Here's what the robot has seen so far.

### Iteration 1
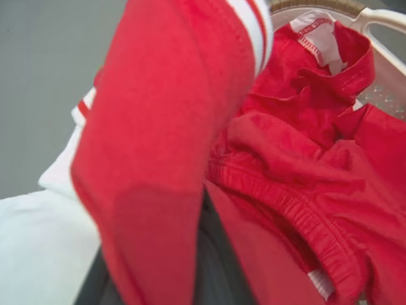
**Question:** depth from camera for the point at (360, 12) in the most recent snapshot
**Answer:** 10.3 in.

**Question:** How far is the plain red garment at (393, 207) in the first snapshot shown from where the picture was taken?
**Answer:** 7.9 in.


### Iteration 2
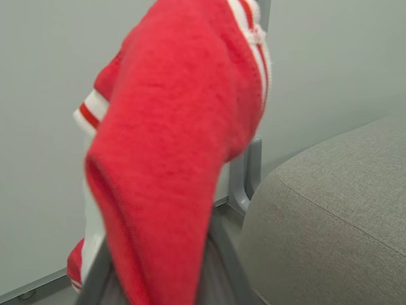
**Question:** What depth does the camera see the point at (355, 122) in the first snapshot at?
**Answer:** 10.9 in.


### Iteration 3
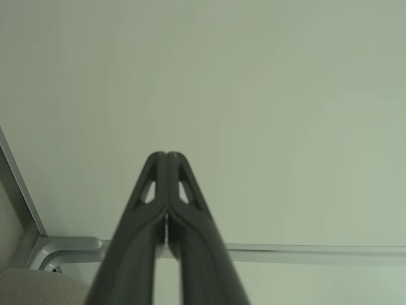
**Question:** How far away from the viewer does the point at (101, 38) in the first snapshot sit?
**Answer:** 16.8 in.

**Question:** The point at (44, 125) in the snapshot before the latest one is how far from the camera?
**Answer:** 20.3 in.

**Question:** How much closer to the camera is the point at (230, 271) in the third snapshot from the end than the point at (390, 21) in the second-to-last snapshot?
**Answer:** 39.3 in.

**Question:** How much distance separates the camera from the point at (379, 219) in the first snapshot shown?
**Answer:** 7.6 in.

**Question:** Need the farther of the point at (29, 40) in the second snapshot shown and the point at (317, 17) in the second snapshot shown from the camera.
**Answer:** The point at (317, 17) in the second snapshot shown.

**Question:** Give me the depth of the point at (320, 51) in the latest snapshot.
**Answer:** 22.3 in.

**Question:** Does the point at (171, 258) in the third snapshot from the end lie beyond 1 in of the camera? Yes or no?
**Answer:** Yes.

